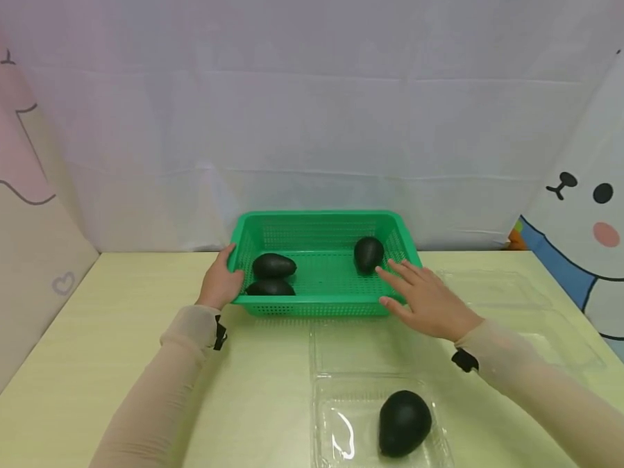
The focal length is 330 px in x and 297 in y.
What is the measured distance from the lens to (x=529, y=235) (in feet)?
2.479

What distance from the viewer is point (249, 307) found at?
1.969 ft

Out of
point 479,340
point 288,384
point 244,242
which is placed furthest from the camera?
point 244,242

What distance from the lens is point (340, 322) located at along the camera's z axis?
0.611 metres

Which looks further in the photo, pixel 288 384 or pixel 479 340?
pixel 288 384

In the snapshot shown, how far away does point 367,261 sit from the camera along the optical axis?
0.687m

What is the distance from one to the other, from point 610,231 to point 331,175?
49.0 centimetres

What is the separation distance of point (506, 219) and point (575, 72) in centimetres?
33.0

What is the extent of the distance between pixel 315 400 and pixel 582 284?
1.782 feet

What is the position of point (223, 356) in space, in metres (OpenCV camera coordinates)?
(-0.147, 0.227, 0.545)

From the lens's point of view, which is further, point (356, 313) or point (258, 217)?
point (258, 217)

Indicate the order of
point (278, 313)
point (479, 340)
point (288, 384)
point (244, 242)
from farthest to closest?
point (244, 242)
point (278, 313)
point (288, 384)
point (479, 340)

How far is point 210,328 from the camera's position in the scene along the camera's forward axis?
0.456 meters

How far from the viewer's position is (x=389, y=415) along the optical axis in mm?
443

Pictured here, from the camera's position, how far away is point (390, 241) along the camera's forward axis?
695 millimetres

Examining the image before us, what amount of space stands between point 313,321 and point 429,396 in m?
0.223

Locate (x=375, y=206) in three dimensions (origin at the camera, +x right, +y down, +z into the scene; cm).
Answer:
(13.7, -6.5, 72.4)

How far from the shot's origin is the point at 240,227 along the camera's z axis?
0.672m

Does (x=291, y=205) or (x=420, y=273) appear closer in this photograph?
(x=420, y=273)

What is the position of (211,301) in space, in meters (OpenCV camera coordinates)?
(-0.150, 0.111, 0.486)

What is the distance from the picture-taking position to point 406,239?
25.24 inches

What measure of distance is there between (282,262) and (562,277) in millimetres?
561

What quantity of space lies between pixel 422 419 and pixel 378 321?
0.662 ft
